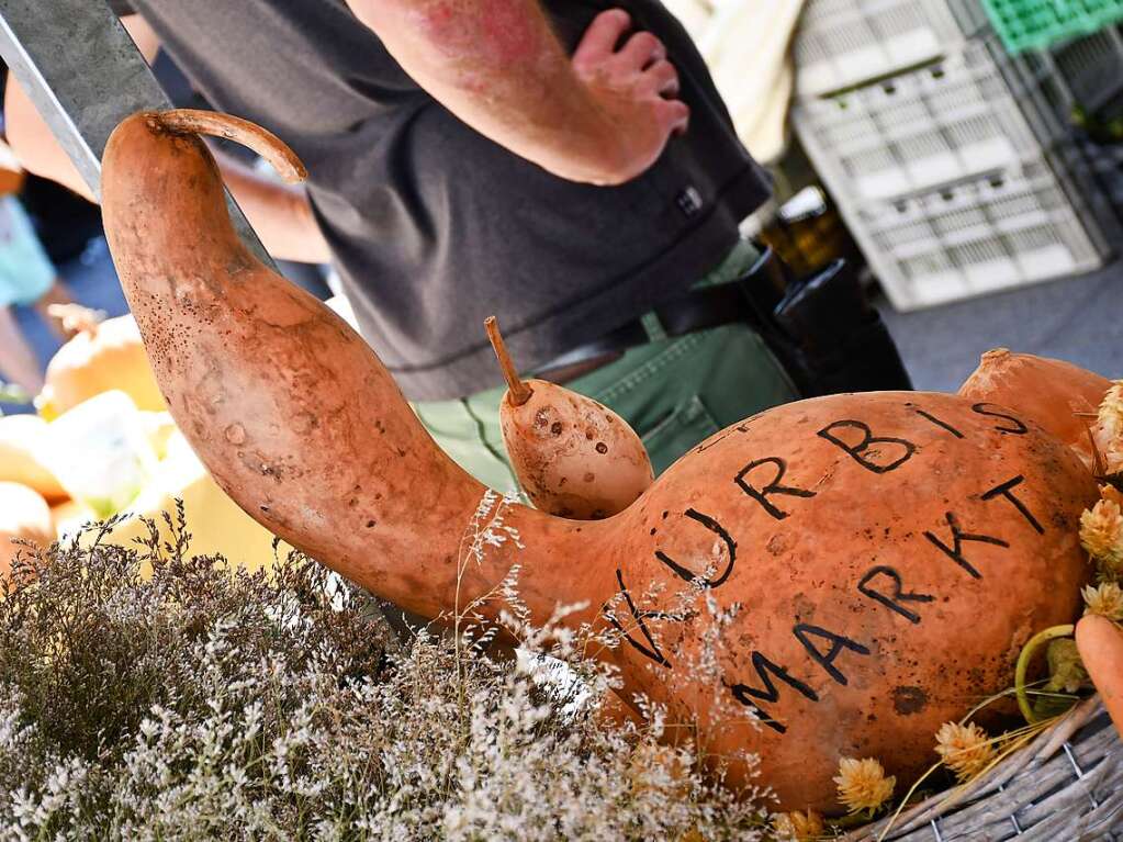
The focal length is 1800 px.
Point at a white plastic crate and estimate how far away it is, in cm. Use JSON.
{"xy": [976, 237], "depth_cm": 359.9}
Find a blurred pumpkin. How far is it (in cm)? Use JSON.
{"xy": [1042, 394], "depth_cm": 129.7}
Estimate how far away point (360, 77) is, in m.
1.749
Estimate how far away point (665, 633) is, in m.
1.197
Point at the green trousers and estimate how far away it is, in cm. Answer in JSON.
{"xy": [639, 391], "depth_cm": 185.0}
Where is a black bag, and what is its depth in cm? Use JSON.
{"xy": [823, 330], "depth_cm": 187.9}
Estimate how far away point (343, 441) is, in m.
1.259
